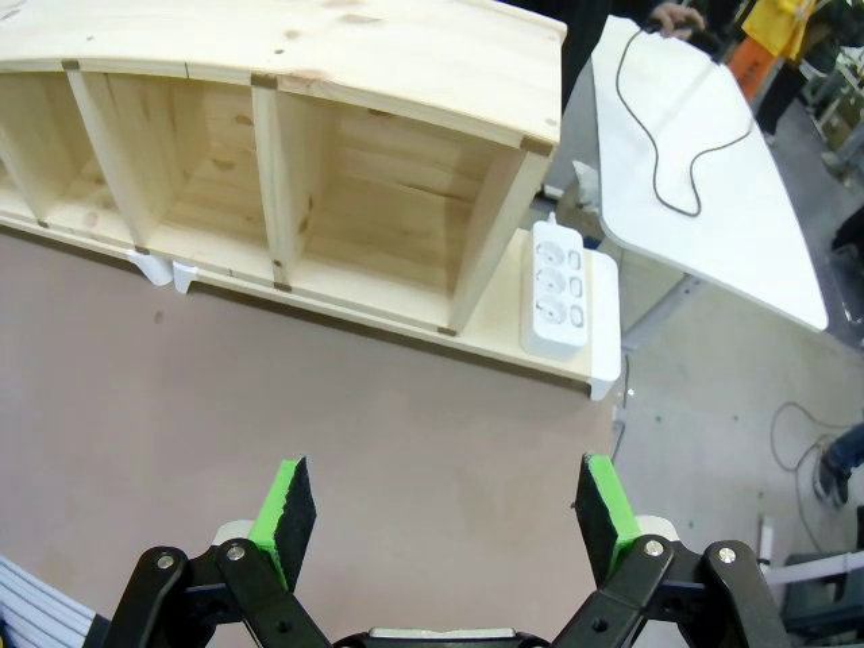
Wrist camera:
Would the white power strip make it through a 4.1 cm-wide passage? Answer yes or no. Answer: no
